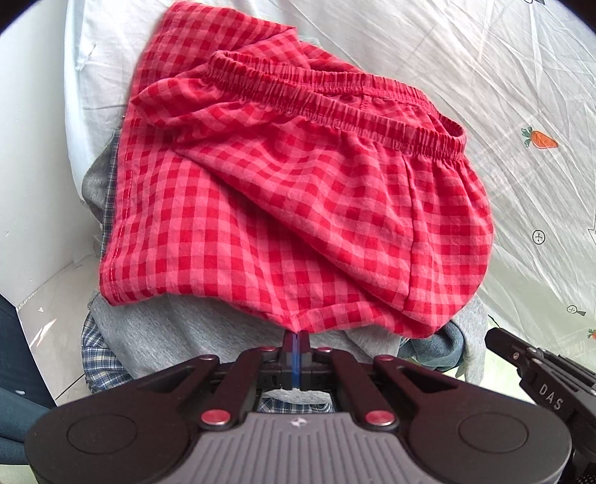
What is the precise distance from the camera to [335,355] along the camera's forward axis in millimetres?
100

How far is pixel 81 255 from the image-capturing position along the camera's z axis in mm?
355

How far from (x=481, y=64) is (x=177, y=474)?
53.8 cm

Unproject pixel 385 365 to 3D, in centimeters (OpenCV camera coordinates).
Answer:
(2.9, 3.2, 8.5)

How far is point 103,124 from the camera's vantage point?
0.185 meters

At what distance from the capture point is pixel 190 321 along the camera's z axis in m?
0.178

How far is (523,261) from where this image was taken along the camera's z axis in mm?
404

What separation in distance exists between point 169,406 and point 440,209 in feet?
0.671

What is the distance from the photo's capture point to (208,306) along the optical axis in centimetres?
18.1

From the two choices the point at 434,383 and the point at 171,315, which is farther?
the point at 171,315

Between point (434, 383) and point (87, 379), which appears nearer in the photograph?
point (434, 383)

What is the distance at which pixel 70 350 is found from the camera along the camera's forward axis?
28.6 cm

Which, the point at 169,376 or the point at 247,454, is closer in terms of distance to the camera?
the point at 247,454

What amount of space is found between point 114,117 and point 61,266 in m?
0.298

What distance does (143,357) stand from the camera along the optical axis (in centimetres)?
17.7

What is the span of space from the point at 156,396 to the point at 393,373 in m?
0.070

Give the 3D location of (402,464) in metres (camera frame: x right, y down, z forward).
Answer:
(0.021, 0.039, 0.042)
